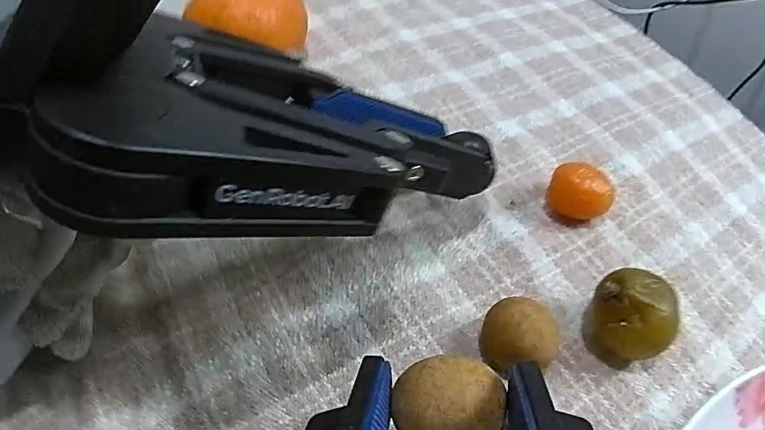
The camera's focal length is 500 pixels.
> If the camera were centred on the brown fruit at (448, 405) and should pan to centre the small orange at (580, 192), which pan direction would be an error, left or right?
A. left B. right
A
> If the brown fruit at (448, 405) were spun around to face directly toward the greenish fruit at (632, 316), which side of the picture would it be facing, right or left?
A. left B. right
B
> Sorting items by how far they are from the camera, farthest first, does the small orange at (580, 192) come after the brown fruit at (448, 405)?
A. yes B. no
B
